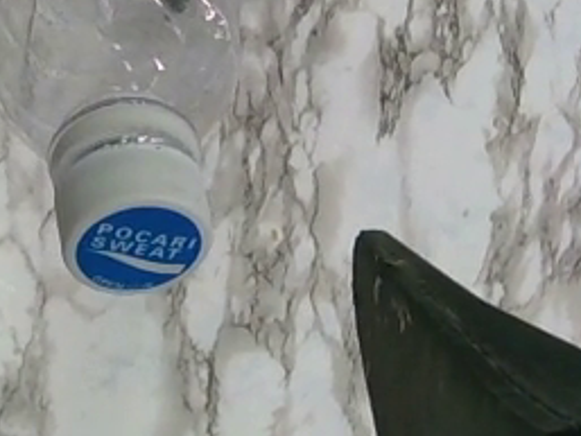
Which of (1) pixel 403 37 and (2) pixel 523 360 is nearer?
(2) pixel 523 360

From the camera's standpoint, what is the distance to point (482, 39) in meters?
0.573

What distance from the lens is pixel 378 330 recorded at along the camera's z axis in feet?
0.449

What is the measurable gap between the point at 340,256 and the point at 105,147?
15.19 inches

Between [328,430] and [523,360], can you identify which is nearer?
[523,360]

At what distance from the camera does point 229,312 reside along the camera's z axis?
51.7 cm

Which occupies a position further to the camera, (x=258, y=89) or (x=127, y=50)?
(x=258, y=89)

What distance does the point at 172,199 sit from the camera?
0.164m

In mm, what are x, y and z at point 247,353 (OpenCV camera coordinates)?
(-26, 78, 526)

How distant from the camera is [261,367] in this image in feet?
1.744

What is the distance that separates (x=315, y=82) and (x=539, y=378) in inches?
17.41

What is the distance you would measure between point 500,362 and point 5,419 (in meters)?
0.419

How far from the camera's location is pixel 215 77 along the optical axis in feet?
0.638

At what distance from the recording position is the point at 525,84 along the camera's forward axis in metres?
0.593

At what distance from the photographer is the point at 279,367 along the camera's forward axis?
537 millimetres

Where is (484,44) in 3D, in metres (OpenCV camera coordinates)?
(0.123, -0.111, 0.574)

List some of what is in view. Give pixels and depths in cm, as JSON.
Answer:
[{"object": "blue cap", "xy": [136, 247], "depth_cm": 17.0}]

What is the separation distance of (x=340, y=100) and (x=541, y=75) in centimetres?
15.2
